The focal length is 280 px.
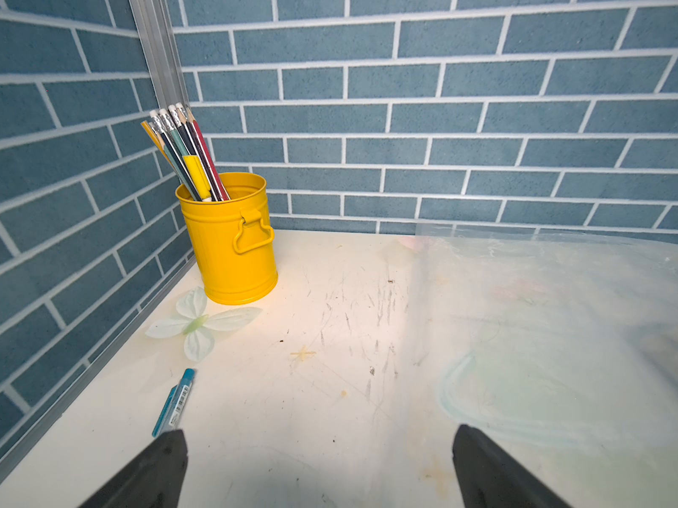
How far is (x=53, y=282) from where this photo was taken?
0.26m

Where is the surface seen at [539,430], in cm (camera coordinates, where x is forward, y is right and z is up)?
(21.4, 14.8, -12.2)

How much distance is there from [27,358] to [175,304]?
131 mm

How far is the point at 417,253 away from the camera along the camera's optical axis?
41.4cm

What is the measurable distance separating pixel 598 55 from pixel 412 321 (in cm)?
36.9

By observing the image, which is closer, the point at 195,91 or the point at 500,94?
the point at 500,94

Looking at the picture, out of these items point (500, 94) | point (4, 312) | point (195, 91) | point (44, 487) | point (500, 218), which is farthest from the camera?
point (500, 218)

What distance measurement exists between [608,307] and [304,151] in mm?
423

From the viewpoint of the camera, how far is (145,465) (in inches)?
2.70

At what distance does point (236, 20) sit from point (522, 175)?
1.457 feet

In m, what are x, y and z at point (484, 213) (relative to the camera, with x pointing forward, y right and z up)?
(0.470, 0.226, 0.057)

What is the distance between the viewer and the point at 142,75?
37.6 cm

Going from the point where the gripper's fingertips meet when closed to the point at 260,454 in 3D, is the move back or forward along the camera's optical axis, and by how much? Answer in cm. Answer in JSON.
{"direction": "forward", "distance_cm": 10.1}

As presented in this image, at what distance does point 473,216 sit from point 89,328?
0.54 meters

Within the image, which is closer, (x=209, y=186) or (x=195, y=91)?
(x=209, y=186)

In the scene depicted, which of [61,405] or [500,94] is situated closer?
[61,405]

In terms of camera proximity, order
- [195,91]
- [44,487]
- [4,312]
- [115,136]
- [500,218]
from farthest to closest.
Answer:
1. [500,218]
2. [195,91]
3. [115,136]
4. [4,312]
5. [44,487]

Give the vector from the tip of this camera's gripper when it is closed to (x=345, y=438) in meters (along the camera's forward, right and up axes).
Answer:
(0.113, 0.012, -0.072)

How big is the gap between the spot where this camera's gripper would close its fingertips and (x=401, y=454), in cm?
13.9

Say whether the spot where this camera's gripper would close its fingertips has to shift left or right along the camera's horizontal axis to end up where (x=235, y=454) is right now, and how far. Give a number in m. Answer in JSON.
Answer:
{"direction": "left", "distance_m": 0.068}

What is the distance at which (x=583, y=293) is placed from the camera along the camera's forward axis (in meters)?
0.35

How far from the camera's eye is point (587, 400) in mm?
236

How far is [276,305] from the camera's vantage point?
0.32 m

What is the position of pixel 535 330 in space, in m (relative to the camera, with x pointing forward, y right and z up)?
(0.297, 0.196, -0.073)

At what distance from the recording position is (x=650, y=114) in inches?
15.35

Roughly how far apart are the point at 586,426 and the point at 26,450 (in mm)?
429

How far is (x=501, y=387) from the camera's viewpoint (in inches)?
9.56
